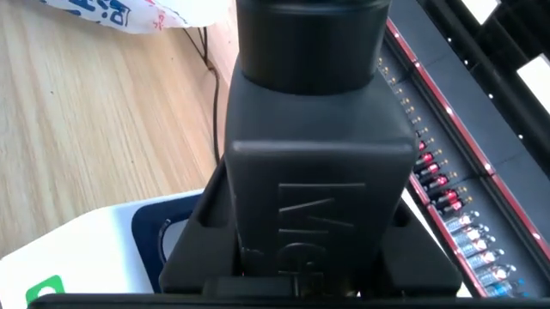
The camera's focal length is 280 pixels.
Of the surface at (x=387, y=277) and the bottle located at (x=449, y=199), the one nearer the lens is the surface at (x=387, y=277).
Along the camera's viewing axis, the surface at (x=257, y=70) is 6.2 cm out.
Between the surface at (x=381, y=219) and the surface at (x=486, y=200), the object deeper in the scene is the surface at (x=486, y=200).
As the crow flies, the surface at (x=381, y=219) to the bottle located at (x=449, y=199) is 186.7 cm.
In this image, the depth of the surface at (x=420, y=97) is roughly 177.1 cm.
